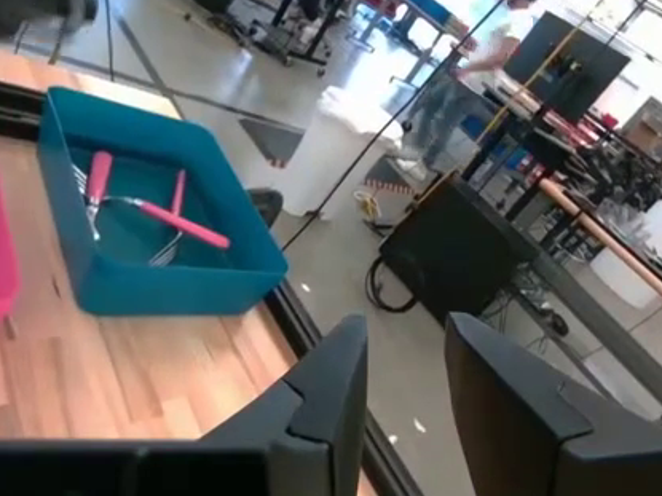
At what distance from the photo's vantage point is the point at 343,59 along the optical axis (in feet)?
16.13

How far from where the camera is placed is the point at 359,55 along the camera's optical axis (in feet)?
16.17

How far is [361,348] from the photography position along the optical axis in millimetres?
86

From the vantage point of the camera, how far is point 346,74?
15.511 feet

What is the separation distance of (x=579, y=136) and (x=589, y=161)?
0.25m

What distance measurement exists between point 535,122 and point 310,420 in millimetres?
3047

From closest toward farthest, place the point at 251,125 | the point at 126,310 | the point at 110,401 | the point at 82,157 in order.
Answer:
the point at 110,401, the point at 126,310, the point at 82,157, the point at 251,125

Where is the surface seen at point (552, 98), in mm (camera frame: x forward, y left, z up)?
(2723, -1212, 818)

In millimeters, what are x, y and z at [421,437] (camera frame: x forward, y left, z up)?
(1864, -334, -692)

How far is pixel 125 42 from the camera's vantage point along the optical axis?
2.98 meters

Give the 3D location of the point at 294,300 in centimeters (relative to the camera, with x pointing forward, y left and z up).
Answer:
(56.1, 3.8, -5.7)

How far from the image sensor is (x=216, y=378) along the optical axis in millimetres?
450

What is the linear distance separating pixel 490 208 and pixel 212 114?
1600 millimetres

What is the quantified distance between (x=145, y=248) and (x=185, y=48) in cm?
326.8

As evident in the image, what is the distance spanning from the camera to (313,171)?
98.05 inches

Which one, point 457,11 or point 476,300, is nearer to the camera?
point 476,300

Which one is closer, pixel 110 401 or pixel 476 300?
pixel 110 401

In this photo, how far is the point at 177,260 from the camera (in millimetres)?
534

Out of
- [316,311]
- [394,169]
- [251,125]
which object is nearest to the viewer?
[316,311]

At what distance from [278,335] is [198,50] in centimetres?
342.0

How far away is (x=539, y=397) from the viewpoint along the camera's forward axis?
0.220 ft

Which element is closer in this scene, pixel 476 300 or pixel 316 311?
pixel 316 311

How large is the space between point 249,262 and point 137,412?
7.94 inches
